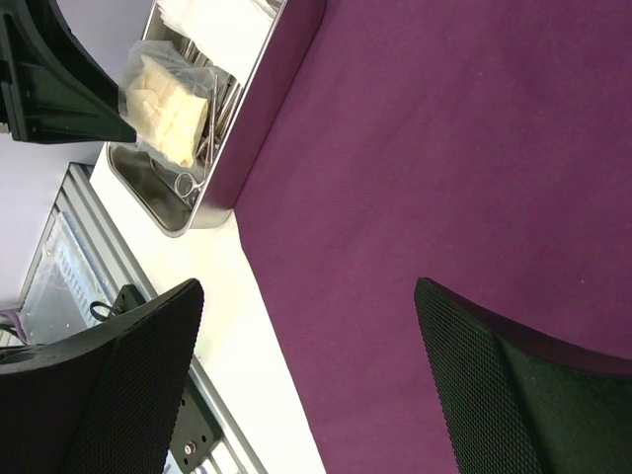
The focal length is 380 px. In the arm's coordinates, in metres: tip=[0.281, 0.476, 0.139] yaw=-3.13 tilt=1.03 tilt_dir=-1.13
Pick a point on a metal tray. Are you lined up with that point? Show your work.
Metal tray: pixel (297, 22)
Going straight down, the gripper lands at: (414, 271)
Gap right in the image ≈ -0.070 m
Gap up in the image ≈ 0.173 m
Image right, in the arm's axes = (cos(yaw), sin(yaw)) = (cos(-3.13), sin(-3.13)) = (-1.000, -0.012)
Image up, in the arm's axes = (-sin(yaw), cos(yaw)) = (0.012, -1.000)
Move = gap right × image right + gap up × image up = -0.070 × (-1.000, -0.012) + 0.173 × (0.012, -1.000) = (0.072, -0.172) m
Goal = tip + move = (0.281, 0.476) + (0.072, -0.172) = (0.353, 0.304) m
Length of the move = √(0.072² + (-0.172)²) = 0.186 m
Lined up (within 0.02 m)? 0.186 ≥ 0.02, so no
